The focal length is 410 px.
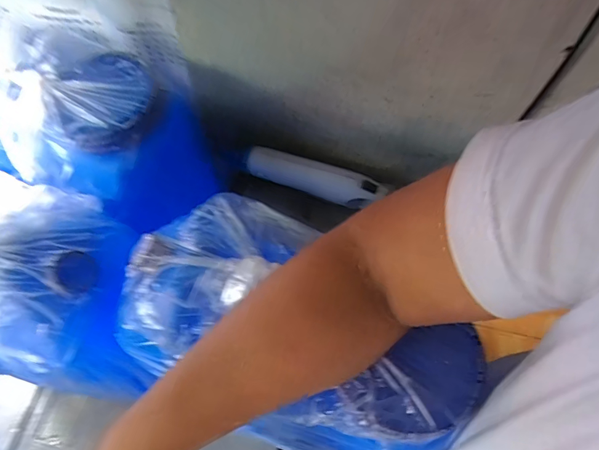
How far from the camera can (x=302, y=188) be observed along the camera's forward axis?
1.846ft

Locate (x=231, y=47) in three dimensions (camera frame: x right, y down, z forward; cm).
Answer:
(-7.1, -18.1, 45.2)

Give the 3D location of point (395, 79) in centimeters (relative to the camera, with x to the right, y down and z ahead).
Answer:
(10.0, -14.9, 45.3)

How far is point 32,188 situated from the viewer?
0.43 m

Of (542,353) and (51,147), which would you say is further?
(51,147)

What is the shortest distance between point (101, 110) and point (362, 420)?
38.6cm

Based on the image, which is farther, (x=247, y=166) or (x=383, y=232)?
(x=247, y=166)

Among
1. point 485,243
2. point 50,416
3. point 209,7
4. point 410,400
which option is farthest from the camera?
point 50,416

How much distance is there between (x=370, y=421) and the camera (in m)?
0.29

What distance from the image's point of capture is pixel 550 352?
0.22 m

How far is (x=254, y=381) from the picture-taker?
253 millimetres

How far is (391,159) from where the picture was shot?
0.55 m

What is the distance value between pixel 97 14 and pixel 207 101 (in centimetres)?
15.4

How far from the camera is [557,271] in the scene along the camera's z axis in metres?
0.20

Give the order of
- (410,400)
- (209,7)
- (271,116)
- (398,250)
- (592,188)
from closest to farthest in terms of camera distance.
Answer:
(592,188) → (398,250) → (410,400) → (209,7) → (271,116)

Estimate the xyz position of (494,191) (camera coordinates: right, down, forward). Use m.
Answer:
(0.101, -0.016, 0.219)

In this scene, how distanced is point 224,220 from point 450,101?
272 millimetres

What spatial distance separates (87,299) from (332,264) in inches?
9.51

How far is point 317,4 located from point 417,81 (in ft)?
0.42

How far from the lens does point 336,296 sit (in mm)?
256

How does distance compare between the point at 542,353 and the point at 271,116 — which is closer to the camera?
the point at 542,353

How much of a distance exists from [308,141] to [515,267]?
37.7cm

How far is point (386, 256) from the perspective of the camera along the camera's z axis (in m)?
0.25
